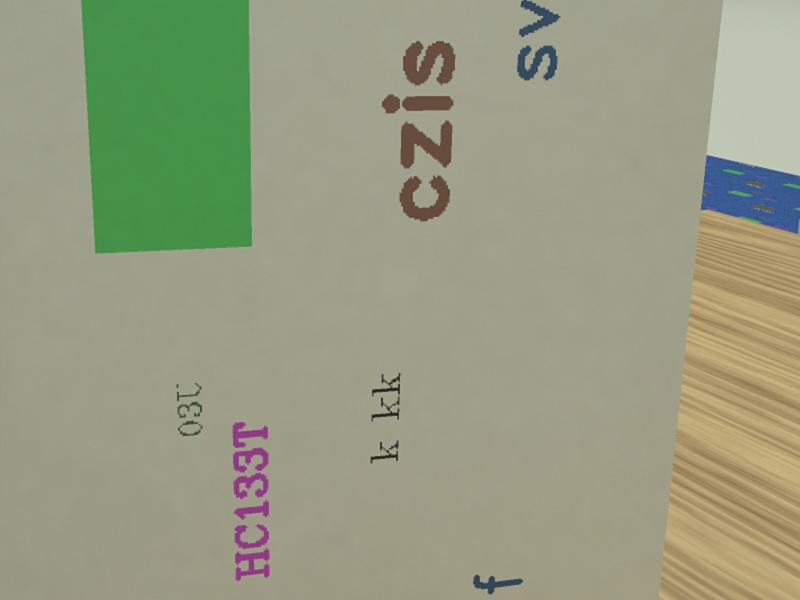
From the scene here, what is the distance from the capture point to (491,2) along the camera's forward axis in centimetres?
21.4

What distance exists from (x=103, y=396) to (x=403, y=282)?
0.201ft

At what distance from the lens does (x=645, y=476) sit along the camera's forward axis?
0.256 meters

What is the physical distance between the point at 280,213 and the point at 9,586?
9.0cm

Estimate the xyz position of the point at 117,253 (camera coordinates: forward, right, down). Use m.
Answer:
(0.210, -0.051, -0.008)

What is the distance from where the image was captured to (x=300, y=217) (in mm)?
217

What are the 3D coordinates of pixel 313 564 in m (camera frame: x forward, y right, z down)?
(0.240, -0.018, 0.055)

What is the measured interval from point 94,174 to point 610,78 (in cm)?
10.0

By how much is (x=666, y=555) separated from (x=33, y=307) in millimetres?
238

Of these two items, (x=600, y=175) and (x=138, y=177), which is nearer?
(x=138, y=177)

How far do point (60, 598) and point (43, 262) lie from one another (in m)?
0.069

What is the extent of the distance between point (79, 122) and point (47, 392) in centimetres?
5.1

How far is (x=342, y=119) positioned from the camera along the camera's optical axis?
0.700 feet

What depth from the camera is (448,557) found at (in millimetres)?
248

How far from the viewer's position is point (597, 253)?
0.775 feet

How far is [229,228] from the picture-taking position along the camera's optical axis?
214mm

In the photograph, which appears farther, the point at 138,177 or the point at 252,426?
the point at 252,426

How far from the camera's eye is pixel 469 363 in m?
0.236

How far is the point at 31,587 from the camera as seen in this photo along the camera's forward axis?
22.5cm

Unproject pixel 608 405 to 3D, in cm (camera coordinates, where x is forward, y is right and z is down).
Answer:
(24.8, 4.5, 2.3)
